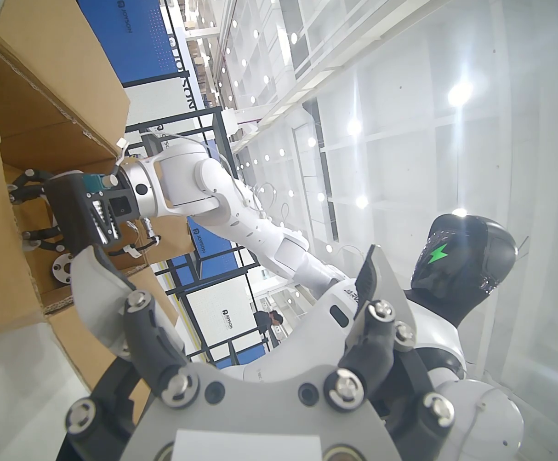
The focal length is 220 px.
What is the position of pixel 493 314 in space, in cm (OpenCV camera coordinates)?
(261.4, 101.6, 263.1)

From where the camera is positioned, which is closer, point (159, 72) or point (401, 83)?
point (159, 72)

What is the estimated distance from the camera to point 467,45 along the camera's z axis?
2.290m

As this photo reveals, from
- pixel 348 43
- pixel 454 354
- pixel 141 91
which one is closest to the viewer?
pixel 454 354

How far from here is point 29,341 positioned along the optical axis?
10.13 inches

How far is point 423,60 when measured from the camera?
2.748 meters

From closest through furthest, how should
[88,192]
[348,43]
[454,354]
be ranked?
[88,192]
[454,354]
[348,43]

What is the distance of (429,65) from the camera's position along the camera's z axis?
8.859ft

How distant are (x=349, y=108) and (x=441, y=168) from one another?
1.956 metres

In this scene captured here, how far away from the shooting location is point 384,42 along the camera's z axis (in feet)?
9.703

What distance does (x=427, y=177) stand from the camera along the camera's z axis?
3.188 meters

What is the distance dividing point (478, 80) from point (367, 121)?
160.6 cm

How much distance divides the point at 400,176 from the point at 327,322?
368.5 centimetres

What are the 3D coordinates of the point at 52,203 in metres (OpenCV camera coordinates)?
(-0.183, -0.023, 0.158)

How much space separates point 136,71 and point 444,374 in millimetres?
3469

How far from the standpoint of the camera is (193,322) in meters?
3.342

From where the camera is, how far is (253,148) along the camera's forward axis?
292.44 inches

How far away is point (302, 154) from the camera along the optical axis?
18.411ft

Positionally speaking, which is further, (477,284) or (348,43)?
(348,43)

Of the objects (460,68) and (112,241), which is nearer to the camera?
(112,241)

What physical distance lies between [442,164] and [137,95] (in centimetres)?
389.1

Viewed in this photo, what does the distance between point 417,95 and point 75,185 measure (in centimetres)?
384.2

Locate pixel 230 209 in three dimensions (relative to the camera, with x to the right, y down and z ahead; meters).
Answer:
(-0.082, -0.036, 0.365)
